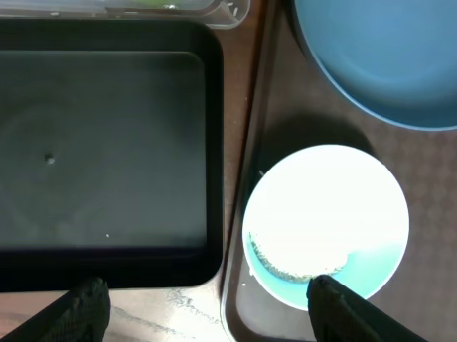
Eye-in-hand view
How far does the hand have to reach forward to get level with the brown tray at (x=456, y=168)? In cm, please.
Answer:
Roughly 18.4 centimeters
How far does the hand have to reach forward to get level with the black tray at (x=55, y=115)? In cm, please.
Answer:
Roughly 17.9 centimeters
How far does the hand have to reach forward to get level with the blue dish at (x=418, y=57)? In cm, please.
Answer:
Roughly 21.2 centimeters
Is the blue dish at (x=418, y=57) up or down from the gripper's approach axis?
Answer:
Up
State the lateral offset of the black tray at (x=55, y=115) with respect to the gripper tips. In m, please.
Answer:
0.119 meters to the left
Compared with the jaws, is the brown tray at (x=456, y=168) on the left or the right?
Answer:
Right
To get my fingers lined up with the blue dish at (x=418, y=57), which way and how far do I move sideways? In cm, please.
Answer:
17.6 centimeters to the right
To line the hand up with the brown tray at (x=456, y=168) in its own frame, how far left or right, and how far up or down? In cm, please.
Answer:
21.8 centimeters to the right, 4.1 centimeters down
